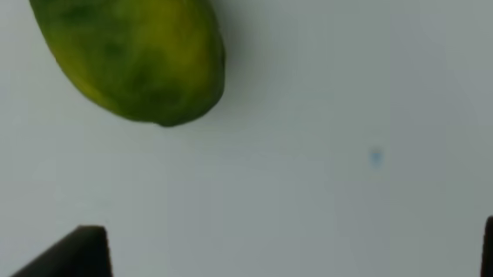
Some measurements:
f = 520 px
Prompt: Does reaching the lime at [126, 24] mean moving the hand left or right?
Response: left

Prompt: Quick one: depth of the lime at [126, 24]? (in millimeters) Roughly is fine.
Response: 175

